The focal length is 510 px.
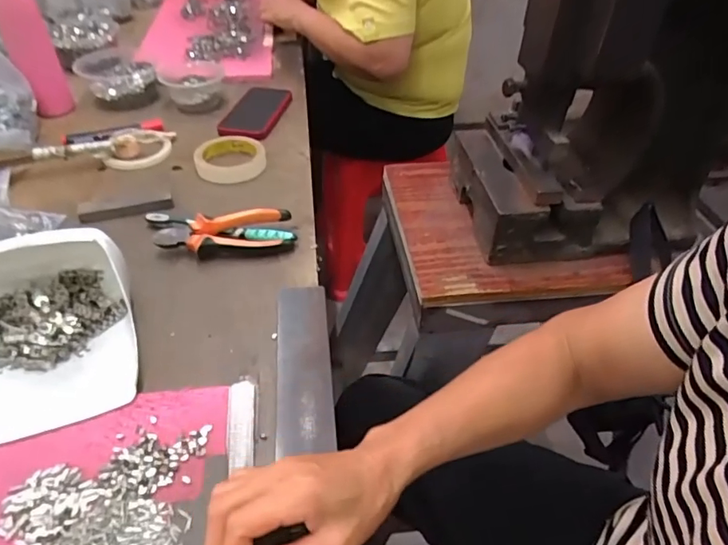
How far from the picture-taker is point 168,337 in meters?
0.50

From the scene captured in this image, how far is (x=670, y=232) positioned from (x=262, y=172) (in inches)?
21.54

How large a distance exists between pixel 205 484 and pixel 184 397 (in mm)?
82

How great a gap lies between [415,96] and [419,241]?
0.58 m

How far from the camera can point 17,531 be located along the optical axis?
350 mm

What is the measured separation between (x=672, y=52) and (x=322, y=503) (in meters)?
0.53

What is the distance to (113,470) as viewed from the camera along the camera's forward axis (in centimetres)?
38.3

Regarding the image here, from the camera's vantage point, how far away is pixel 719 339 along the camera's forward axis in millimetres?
286

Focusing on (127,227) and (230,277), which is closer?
(230,277)

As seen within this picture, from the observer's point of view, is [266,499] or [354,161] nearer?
[266,499]

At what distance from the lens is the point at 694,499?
27.9 cm

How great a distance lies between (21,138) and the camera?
0.70m

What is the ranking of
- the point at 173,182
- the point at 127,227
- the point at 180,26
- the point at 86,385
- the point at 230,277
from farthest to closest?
the point at 180,26
the point at 173,182
the point at 127,227
the point at 230,277
the point at 86,385

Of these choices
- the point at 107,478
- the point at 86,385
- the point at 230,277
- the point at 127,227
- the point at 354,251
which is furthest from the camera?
the point at 354,251

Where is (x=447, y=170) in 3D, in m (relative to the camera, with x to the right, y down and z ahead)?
(0.131, -0.161, 0.800)

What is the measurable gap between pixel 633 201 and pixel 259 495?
0.58m

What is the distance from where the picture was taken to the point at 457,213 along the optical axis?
0.71 meters

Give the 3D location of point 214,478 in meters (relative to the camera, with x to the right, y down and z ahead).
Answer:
(-0.114, 0.157, 0.385)

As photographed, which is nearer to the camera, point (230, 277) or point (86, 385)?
point (86, 385)

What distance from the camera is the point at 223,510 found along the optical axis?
310mm

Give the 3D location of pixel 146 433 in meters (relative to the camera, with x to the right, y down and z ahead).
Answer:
(-0.174, 0.129, 0.407)

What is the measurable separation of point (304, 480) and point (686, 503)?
0.722 feet

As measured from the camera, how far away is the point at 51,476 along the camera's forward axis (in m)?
0.38
